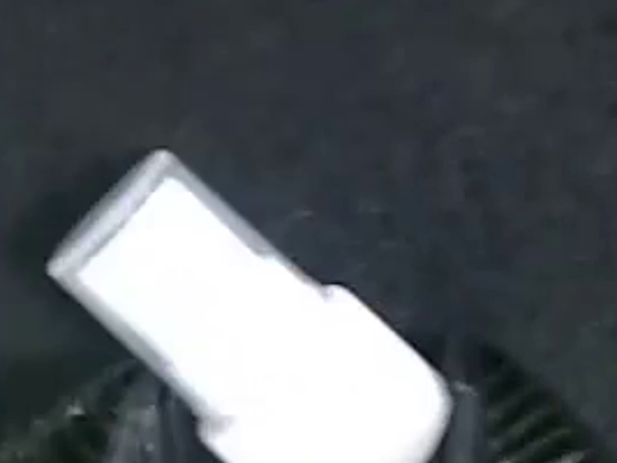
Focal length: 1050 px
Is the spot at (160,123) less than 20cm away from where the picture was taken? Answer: Yep.
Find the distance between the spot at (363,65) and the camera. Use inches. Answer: 4.5in.
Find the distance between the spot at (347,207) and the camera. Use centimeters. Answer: 12.1cm.
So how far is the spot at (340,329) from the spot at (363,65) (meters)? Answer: 0.029m.
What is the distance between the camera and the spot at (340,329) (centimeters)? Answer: 11.6cm.
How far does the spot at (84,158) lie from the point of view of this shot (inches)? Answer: 4.6in.
